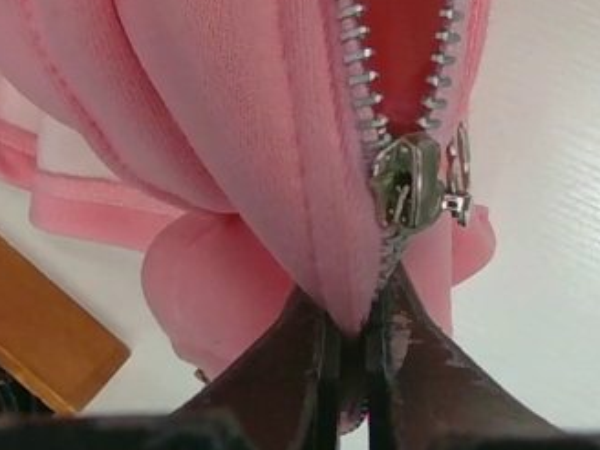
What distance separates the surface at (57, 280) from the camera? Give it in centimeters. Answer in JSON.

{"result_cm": 34.7}

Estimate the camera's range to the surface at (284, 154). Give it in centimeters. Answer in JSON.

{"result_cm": 9.1}

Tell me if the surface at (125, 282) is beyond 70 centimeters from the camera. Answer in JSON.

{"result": false}

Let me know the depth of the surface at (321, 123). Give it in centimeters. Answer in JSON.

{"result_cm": 8.9}

